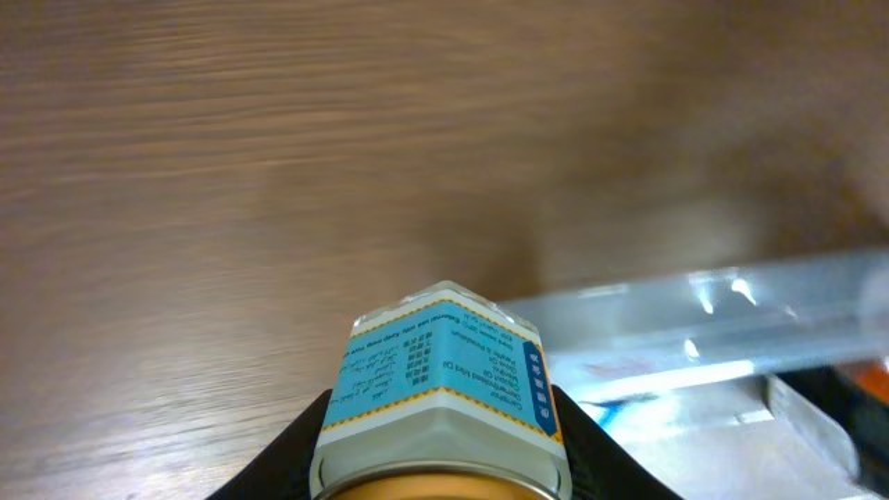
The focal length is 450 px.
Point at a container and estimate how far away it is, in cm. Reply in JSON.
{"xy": [442, 418], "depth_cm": 6.3}
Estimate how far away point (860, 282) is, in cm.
28.1
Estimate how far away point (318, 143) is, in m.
0.221
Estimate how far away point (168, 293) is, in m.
0.236
